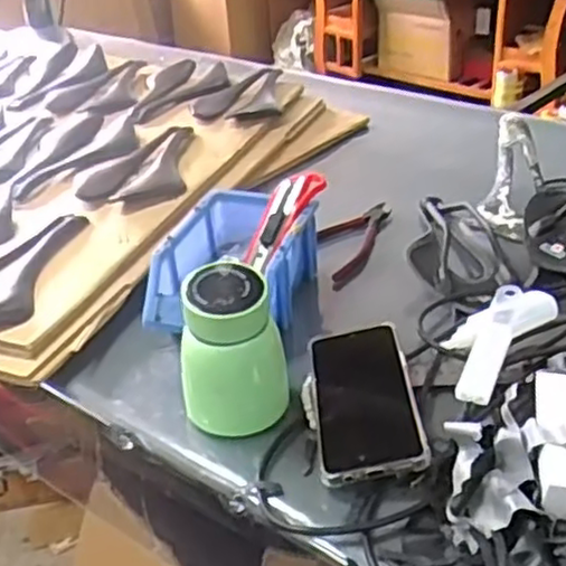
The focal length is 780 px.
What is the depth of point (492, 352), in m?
0.63
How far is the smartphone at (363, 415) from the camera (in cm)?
59.9
